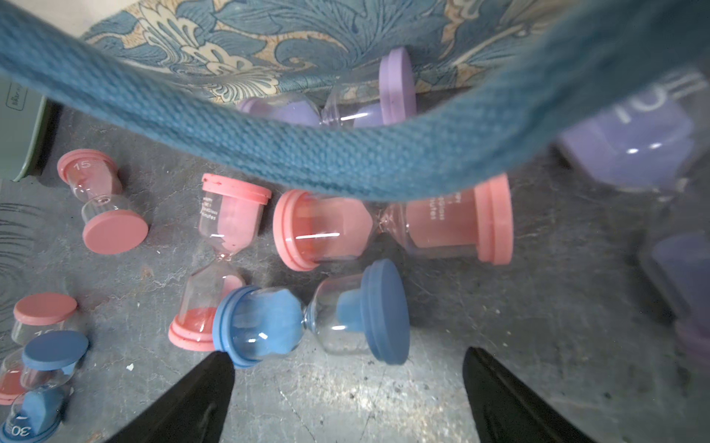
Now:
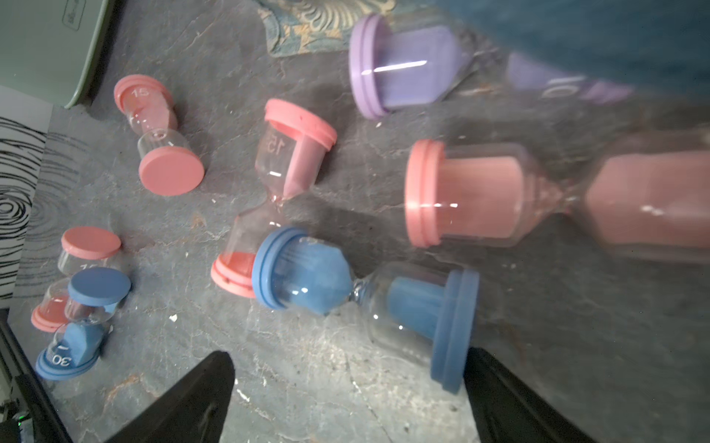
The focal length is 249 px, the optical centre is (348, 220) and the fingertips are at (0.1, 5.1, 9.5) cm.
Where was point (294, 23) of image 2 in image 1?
[209, 96]
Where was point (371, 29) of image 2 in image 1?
[247, 112]
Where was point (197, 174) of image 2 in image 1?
[142, 231]
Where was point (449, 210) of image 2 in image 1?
[316, 240]
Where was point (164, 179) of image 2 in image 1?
[110, 240]
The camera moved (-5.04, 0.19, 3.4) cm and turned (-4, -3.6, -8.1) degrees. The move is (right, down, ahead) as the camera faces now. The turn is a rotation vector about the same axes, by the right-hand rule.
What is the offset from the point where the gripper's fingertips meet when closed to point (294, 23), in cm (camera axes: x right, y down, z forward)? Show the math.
Same point in image 1: (209, 96)
Lens distortion: small
Without the rotation = (209, 96) rotated by (4, 3.6, 8.1) degrees = (244, 60)
Parallax in x = 244 - 294 = -50 px
Pixels from centre = 244 - 348 = -104 px
Depth = (focal length × move right - pixels from centre × move ahead) / parallax = (249 × (-5.04) - (-104) × 3.4) / (-50) = (-1254.96 - (-353.6)) / (-50) = -901.36 / (-50) = 18.0 cm
Right of the camera ≈ -3.9 cm
Down from the camera ≈ -13.4 cm
From the fingertips = (right, down, depth) - fingertips = (-3.9, -13.4, 18.0) - (0.1, 5.1, 9.5) = (-4.0, -18.5, 8.5) cm
If I closed now, would that point be between the fingertips? no
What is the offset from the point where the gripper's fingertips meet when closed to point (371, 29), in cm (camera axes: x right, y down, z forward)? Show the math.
Same point in image 1: (247, 112)
Lens distortion: small
Without the rotation = (247, 112) rotated by (4, 3.6, 8.1) degrees = (279, 81)
Parallax in x = 279 - 371 = -92 px
Pixels from centre = 279 - 348 = -69 px
Depth = (focal length × move right - pixels from centre × move ahead) / parallax = (249 × (-5.04) - (-69) × 3.4) / (-92) = (-1254.96 - (-234.6)) / (-92) = -1020.36 / (-92) = 11.1 cm
Right of the camera ≈ 1.1 cm
Down from the camera ≈ -8.0 cm
From the fingertips = (right, down, depth) - fingertips = (1.1, -8.0, 11.1) - (0.1, 5.1, 9.5) = (1.0, -13.1, 1.6) cm
If I closed now, would that point be between the fingertips? no
